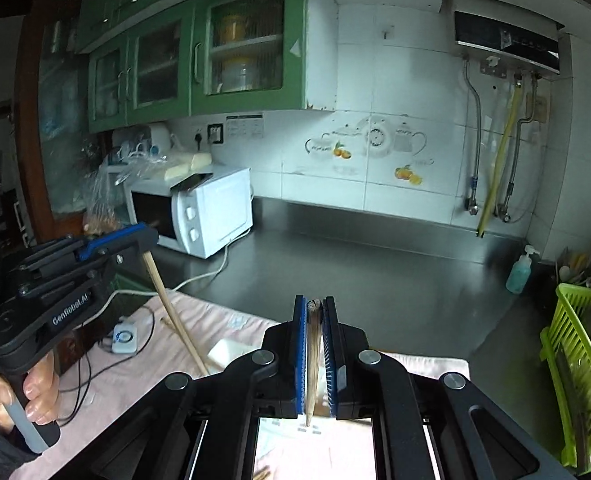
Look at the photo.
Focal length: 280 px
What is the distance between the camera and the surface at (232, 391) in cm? 6.6
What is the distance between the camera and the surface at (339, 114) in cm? 89.2
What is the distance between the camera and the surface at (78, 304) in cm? 10.5
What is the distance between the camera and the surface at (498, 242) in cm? 81.9
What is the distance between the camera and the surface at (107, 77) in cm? 86.5
